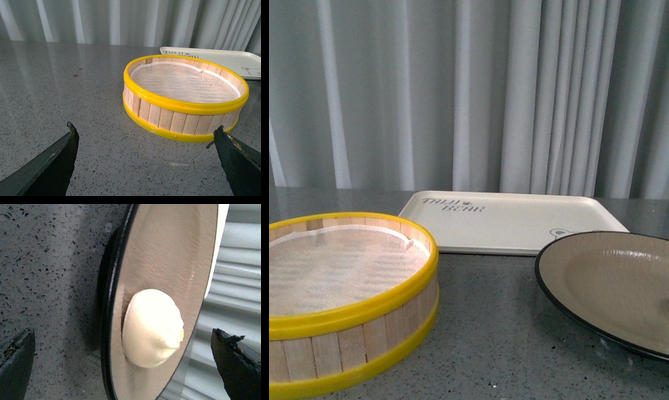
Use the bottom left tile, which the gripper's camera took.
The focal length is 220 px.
[request] which way to nudge the arm for the plate at (166, 235), left or right
[reply] right
[request] Is the gripper currently to the right of the bun at (153, 327), so that it must move left? (yes/no)
[reply] No
[request] Along the tool's pointing axis, how far past the tip is the bun at (153, 327), in centimeters? Just the number.
[reply] 3.3
[request] Tell me how much farther the gripper must advance to line up with the plate at (166, 235). [centimeters] Just the number.
[reply] 12.6
